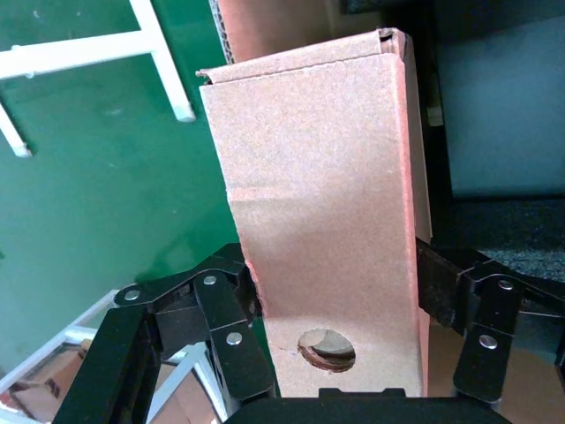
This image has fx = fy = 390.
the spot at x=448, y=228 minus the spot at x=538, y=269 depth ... 6.3 centimeters
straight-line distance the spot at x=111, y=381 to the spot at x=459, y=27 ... 37.4 centimeters
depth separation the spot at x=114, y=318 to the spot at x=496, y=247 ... 21.5 centimeters
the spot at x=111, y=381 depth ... 8.7 centimeters
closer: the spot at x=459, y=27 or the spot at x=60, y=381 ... the spot at x=459, y=27
